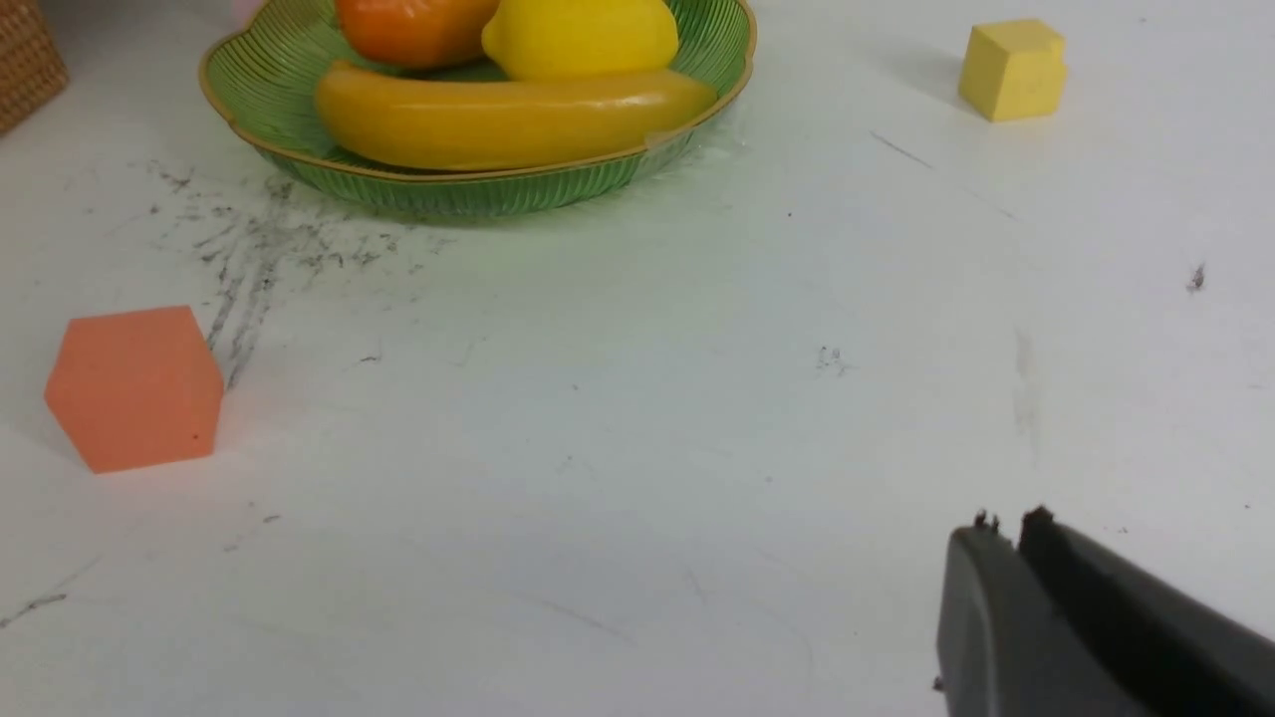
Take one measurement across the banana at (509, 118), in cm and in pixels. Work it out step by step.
Actual size ≈ 15.8 cm
Edges: (318, 113), (686, 124)
Apparent size = √((686 - 318)² + (124 - 113)²) = 368 px
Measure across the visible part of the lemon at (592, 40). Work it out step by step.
Actual size ≈ 8.6 cm
Edges: (482, 40), (677, 40)
Apparent size = 677 - 482 = 195 px
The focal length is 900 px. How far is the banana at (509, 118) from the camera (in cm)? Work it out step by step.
Distance from the camera = focal length × actual size / apparent size = 900 × 15.8 / 368 = 38.6 cm
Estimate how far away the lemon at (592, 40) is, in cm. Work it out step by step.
Distance from the camera = focal length × actual size / apparent size = 900 × 8.6 / 195 = 39.7 cm
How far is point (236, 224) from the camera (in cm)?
37.6
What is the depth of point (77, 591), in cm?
24.8
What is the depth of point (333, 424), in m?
0.293
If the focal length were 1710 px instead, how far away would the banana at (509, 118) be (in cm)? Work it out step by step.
Distance from the camera = focal length × actual size / apparent size = 1710 × 15.8 / 368 = 73.4 cm
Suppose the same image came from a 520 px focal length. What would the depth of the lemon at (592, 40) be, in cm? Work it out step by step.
Distance from the camera = focal length × actual size / apparent size = 520 × 8.6 / 195 = 22.9 cm
